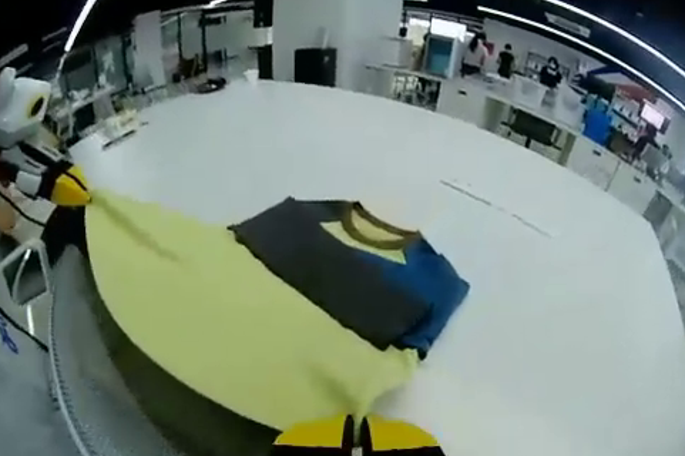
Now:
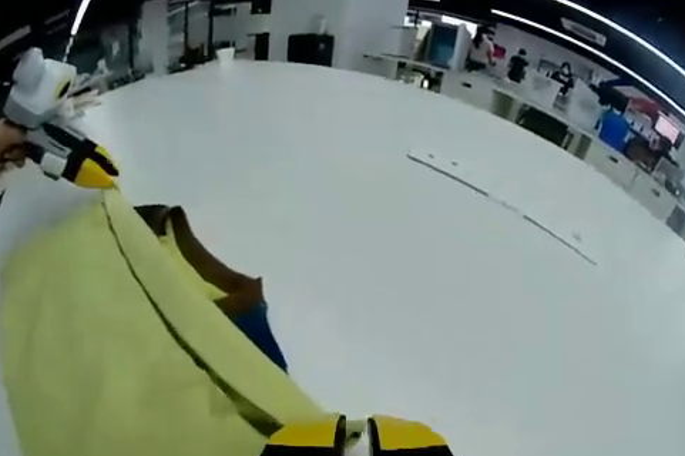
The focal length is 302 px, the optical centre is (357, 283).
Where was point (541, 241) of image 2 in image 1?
[522, 231]
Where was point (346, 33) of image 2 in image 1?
[348, 44]
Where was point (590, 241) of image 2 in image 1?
[554, 229]
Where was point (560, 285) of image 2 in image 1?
[532, 254]
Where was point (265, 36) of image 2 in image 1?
[268, 49]
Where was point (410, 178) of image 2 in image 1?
[446, 198]
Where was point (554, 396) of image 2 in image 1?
[530, 300]
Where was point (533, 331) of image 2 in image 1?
[517, 274]
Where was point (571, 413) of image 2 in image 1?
[540, 307]
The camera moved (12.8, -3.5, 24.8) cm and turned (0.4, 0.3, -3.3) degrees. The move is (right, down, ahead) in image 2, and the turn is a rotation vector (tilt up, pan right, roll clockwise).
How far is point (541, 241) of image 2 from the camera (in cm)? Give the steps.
Match in image 1: (522, 231)
Lens distortion: too large to triangulate
Estimated depth ≈ 29.4 cm
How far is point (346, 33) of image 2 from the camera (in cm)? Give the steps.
Match in image 1: (348, 44)
Lens distortion: too large to triangulate
Estimated depth ≈ 197.9 cm
